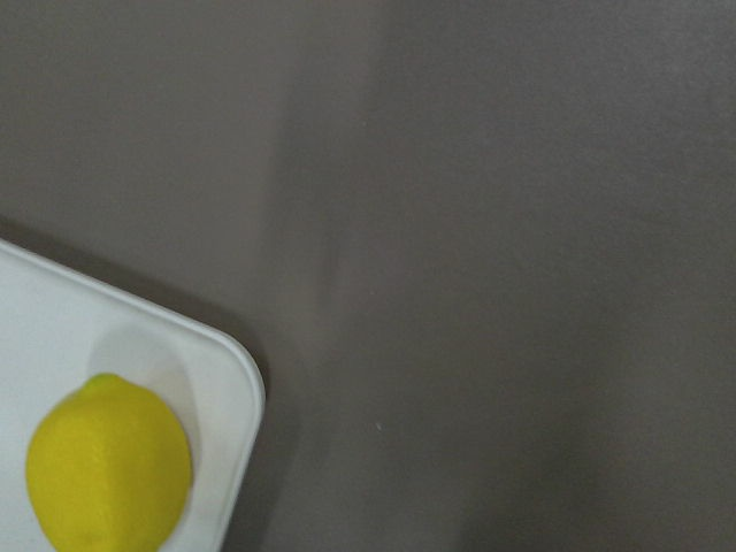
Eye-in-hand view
nearer item, the spot at pixel x=541, y=32 vs the spot at pixel x=183, y=404: spot at pixel x=541, y=32
Euclidean the spot at pixel x=33, y=259–the spot at pixel x=40, y=224 (centimetres): 2.1
far object the spot at pixel x=536, y=472 vs the spot at pixel x=33, y=259: spot at pixel x=33, y=259
estimated depth of the spot at pixel x=40, y=224 (centimetres): 28.7
dist the spot at pixel x=536, y=472 to the spot at pixel x=685, y=323 (centimetres): 8.7
the spot at pixel x=77, y=301 camera range (centimetres): 28.3
depth of the spot at pixel x=685, y=323 (centimetres): 20.9
